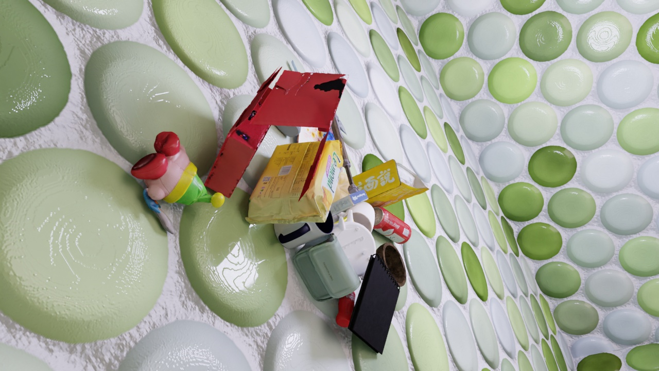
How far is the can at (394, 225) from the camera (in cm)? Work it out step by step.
Edge pixels: (373, 208), (411, 234)
Real span ≈ 13.1 cm
Span in pixels = √((411 - 373)² + (234 - 208)²) = 46 px
Focal length ≈ 470 px
Depth = focal length × real span / span in pixels = 470 × 13.1 / 46 = 133.8 cm
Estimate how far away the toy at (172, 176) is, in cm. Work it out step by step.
Edge pixels: (159, 133), (217, 208)
Real span ≈ 14.8 cm
Span in pixels = √((217 - 159)² + (208 - 133)²) = 95 px
Depth = focal length × real span / span in pixels = 470 × 14.8 / 95 = 73.2 cm
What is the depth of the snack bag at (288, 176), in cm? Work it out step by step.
Edge pixels: (245, 219), (339, 141)
Real span ≈ 24.6 cm
Span in pixels = √((339 - 245)² + (219 - 141)²) = 122 px
Depth = focal length × real span / span in pixels = 470 × 24.6 / 122 = 94.8 cm
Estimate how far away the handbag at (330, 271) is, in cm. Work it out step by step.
Edge pixels: (307, 243), (338, 298)
Real span ≈ 13.0 cm
Span in pixels = √((338 - 307)² + (298 - 243)²) = 63 px
Depth = focal length × real span / span in pixels = 470 × 13.0 / 63 = 97.0 cm
